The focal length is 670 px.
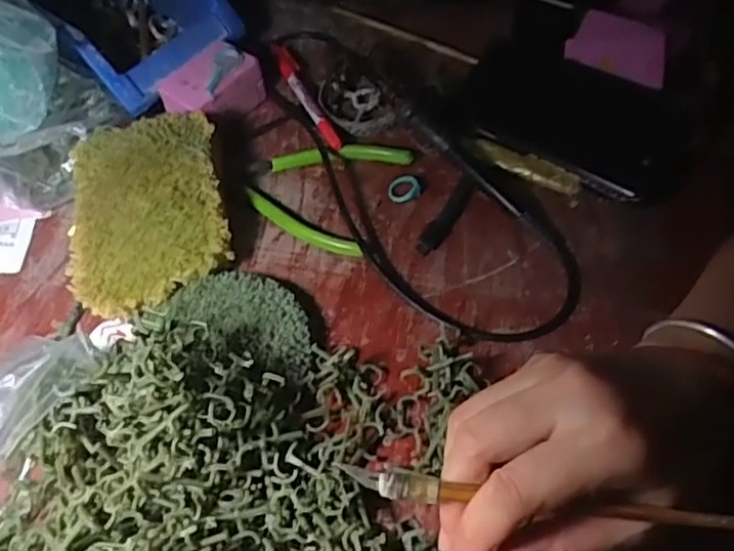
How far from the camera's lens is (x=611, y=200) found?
17.52 inches

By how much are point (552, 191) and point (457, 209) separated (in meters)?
0.067

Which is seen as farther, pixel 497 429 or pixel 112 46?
pixel 112 46

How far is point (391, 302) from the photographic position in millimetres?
426

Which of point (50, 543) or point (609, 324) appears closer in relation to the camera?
point (50, 543)

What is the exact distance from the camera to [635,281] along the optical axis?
16.32 inches

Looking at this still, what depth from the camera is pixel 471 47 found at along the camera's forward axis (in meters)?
0.540

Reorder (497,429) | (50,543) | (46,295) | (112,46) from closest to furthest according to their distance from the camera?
1. (497,429)
2. (50,543)
3. (46,295)
4. (112,46)

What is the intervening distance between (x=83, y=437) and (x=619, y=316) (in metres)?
0.310

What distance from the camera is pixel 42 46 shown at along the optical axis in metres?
0.427

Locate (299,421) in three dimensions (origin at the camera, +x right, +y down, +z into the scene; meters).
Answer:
(-0.037, 0.080, 0.368)

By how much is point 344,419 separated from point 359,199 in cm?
16.8

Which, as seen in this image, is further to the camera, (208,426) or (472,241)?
(472,241)

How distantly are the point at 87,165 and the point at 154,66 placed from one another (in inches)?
4.30

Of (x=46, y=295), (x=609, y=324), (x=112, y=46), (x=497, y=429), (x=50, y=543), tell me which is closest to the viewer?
(x=497, y=429)

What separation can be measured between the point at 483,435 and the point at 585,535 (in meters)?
0.056

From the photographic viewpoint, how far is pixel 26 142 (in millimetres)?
443

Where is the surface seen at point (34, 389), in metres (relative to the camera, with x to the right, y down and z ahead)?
(-0.165, 0.057, 0.331)

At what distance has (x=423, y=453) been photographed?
0.364 m

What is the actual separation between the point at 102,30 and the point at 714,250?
20.51 inches

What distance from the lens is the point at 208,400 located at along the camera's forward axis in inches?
13.03

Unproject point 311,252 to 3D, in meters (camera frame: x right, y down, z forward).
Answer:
(-0.037, -0.016, 0.448)

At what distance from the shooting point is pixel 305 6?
2.011 ft
